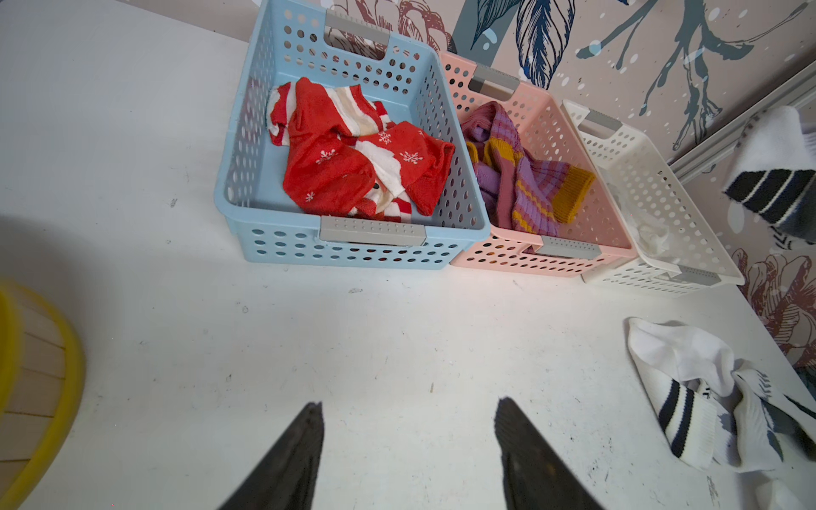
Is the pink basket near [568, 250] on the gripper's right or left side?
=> right
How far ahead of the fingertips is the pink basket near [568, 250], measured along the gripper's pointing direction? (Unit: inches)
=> 7.5 inches
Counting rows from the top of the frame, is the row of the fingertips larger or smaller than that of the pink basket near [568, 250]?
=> larger
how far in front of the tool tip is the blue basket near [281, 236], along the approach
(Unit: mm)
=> 134 millimetres
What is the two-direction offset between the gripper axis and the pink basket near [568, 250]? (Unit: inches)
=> right 6.3 inches, then down 1.6 inches
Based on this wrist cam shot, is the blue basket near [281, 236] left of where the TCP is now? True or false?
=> true
